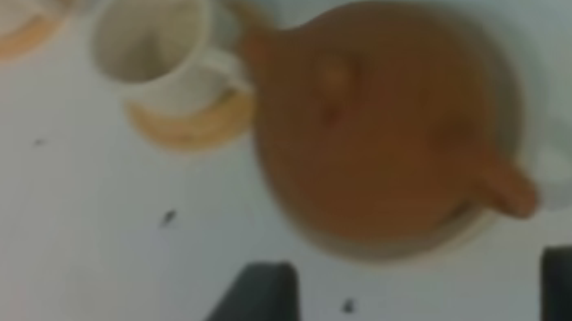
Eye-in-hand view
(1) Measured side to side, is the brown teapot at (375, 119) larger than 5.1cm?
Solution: yes
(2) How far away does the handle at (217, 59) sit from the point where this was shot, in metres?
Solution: ~0.391m
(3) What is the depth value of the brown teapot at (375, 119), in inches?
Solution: ~13.0in
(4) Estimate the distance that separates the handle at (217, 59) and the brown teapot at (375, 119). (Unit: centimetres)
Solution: ~9.0cm
